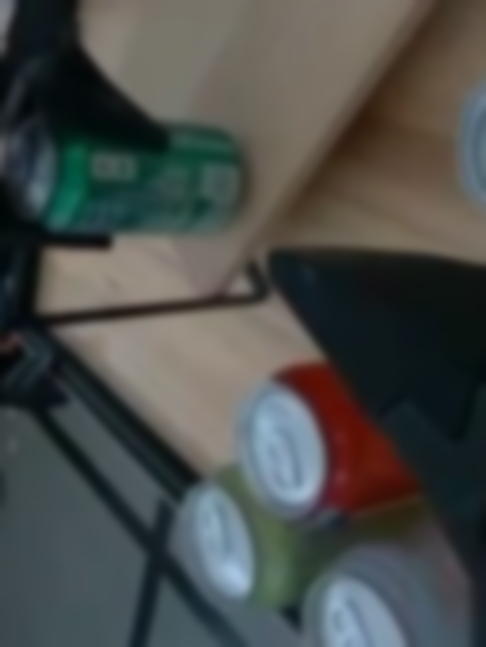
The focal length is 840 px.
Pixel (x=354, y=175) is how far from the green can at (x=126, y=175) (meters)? Straight line: 0.136 m.
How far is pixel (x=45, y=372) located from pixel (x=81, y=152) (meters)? It comes to 0.393 m.
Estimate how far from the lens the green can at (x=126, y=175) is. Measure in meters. It's roughly 0.415 m from the lens.
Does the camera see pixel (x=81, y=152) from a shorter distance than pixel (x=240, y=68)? Yep.
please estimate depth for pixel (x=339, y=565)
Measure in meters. About 0.348 m.
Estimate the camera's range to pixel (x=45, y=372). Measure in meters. The camera is 0.760 m from pixel (x=45, y=372).
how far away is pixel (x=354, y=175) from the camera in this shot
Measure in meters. I'd estimate 0.475 m.
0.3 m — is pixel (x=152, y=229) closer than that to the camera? Nope.
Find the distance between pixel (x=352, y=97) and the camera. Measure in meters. Estimated at 0.414 m.
